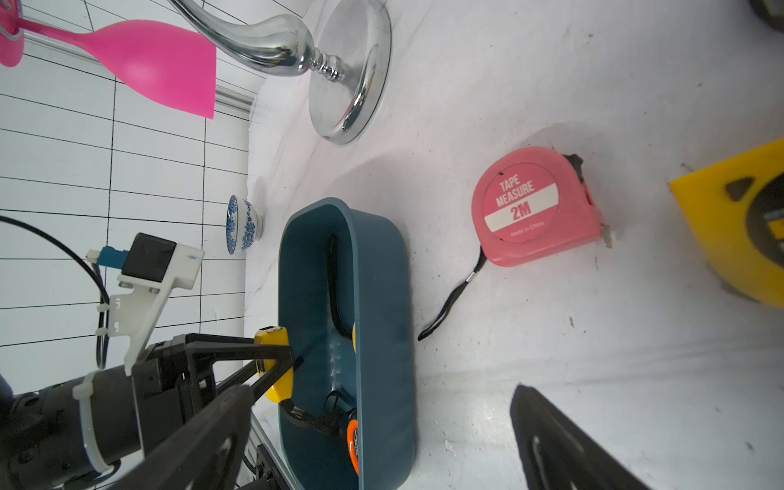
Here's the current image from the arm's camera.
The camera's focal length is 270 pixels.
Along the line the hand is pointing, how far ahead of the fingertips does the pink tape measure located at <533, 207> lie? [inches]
3.1
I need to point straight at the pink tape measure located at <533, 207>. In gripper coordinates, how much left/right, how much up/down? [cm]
8.0 to the right, 3.9 up
